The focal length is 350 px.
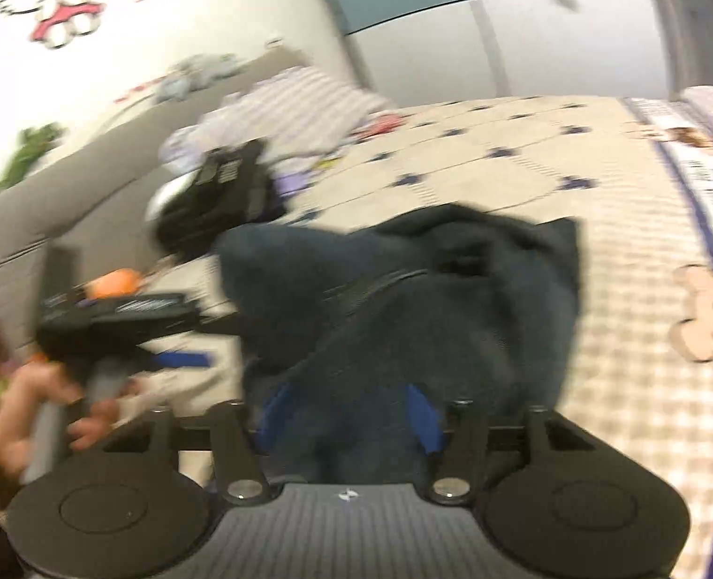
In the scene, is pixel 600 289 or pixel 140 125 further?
pixel 140 125

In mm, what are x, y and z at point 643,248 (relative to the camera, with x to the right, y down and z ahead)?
(317, -49, 287)

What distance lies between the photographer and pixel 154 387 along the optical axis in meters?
0.386

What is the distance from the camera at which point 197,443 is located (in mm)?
77

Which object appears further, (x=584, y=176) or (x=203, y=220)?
(x=203, y=220)

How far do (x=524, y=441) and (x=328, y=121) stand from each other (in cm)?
104.9

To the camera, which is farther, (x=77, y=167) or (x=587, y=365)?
(x=77, y=167)

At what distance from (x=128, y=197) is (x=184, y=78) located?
469 millimetres

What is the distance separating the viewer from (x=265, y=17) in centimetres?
123.3

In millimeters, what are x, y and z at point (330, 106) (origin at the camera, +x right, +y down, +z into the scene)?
(-77, -579, 992)

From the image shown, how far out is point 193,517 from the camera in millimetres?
44

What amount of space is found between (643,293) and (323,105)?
1.004 metres

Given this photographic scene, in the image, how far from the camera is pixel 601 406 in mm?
194

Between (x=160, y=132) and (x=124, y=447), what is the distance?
3.448ft

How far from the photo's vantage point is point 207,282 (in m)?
0.586

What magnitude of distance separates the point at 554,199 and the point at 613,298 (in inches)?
8.58

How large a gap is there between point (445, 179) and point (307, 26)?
1.515 m

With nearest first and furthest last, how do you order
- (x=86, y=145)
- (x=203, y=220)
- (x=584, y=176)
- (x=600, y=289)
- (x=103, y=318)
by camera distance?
(x=103, y=318) < (x=600, y=289) < (x=584, y=176) < (x=203, y=220) < (x=86, y=145)

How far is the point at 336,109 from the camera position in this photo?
0.995 m

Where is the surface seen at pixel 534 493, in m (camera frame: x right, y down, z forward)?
(0.033, 0.037, 0.049)

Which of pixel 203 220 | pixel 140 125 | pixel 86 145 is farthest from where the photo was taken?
pixel 140 125

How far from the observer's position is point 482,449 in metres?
0.068

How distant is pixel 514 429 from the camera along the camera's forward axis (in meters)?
0.077
